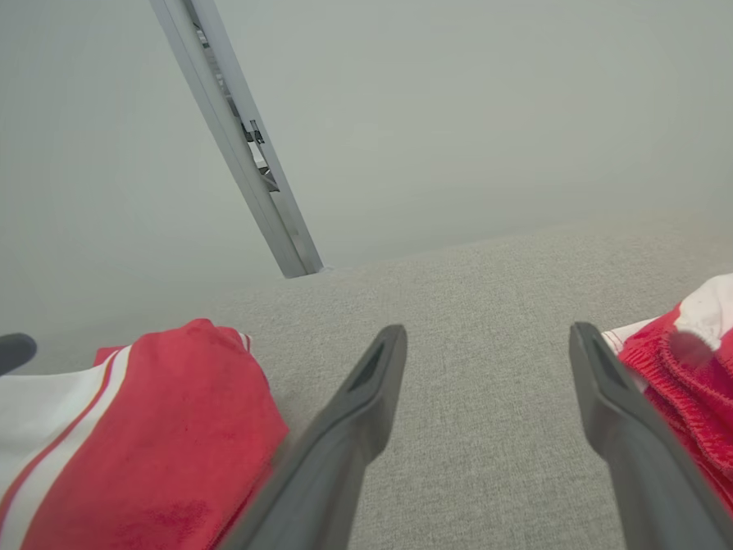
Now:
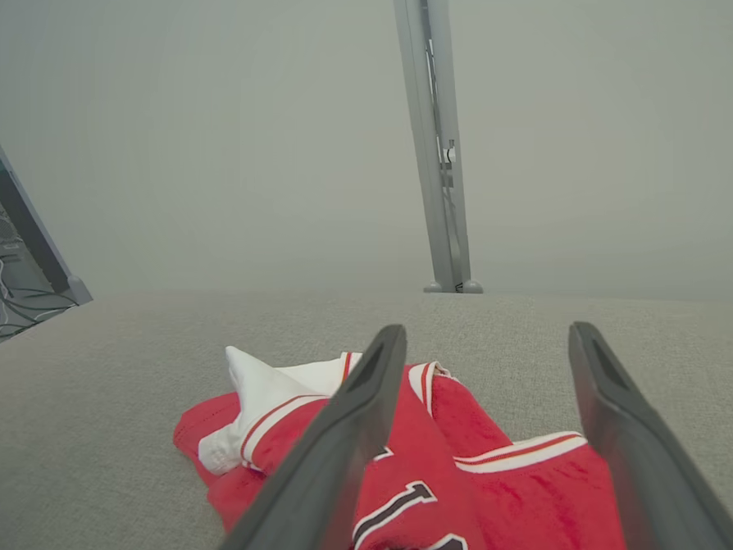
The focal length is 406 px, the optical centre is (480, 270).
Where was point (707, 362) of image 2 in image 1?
[519, 280]
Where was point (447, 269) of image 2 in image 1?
[295, 264]
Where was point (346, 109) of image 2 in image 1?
[123, 109]
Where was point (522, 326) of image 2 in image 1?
[345, 294]
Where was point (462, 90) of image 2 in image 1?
[253, 67]
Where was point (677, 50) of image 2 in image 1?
out of view
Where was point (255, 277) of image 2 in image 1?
[74, 327]
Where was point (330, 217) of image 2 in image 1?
[142, 237]
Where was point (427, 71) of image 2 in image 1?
[208, 51]
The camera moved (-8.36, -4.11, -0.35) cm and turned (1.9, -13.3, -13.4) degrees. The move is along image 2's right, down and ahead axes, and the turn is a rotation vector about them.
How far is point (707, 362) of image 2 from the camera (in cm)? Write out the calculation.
Same point in image 1: (519, 280)
Lens distortion: small
Without the rotation = (519, 280) rotated by (-1.9, 13.3, 13.4) degrees = (612, 315)
Shift in x = 612 - 707 = -95 px
Pixels from centre = 612 - 480 = 132 px
Depth = (focal length * move right - pixels from centre * move ahead) / shift = (406 * (-8.36) - 132 * (-0.35)) / (-95) = (-3394.16 - (-46.2)) / (-95) = -3347.96 / (-95) = 35.2 cm
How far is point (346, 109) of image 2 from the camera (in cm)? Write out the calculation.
Same point in image 1: (123, 109)
Lens distortion: too large to triangulate
Depth: about 68.6 cm
